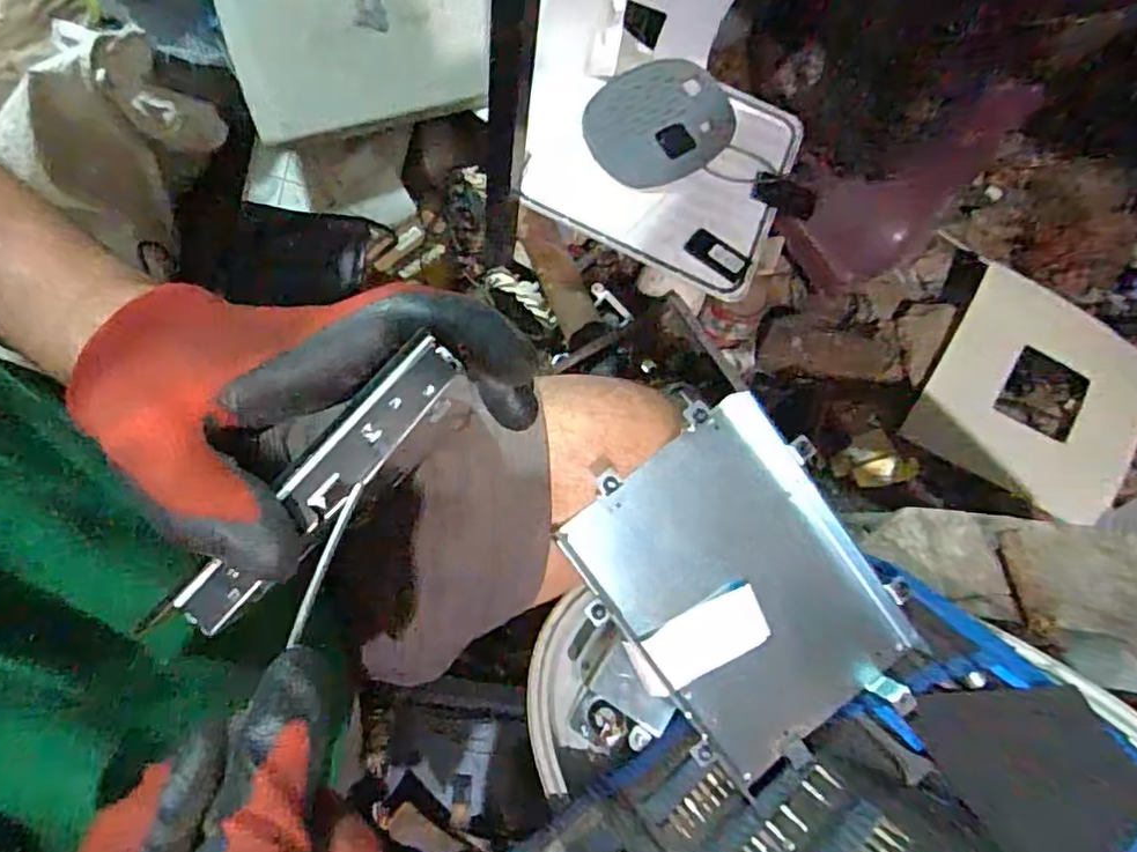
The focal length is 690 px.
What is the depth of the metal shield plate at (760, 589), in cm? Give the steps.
Opposite edges: (634, 468), (829, 719)
True span ≈ 18.8 cm
Apparent span = √((829 - 634)² + (719 - 468)²) = 318 px
Depth = focal length × true span / apparent span = 690 × 18.8 / 318 = 40.8 cm
